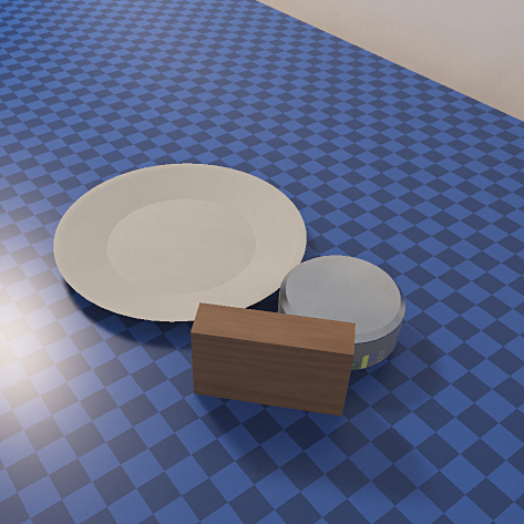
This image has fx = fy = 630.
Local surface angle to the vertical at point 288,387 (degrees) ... 0 degrees
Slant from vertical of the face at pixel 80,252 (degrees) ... 73 degrees
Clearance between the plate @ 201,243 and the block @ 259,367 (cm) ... 2.7 cm
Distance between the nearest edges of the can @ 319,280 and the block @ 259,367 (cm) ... 0.7 cm
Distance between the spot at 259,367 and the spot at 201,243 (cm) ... 16.6 cm
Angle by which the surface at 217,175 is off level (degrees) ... 18 degrees
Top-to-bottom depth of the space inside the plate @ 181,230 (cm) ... 1.2 cm
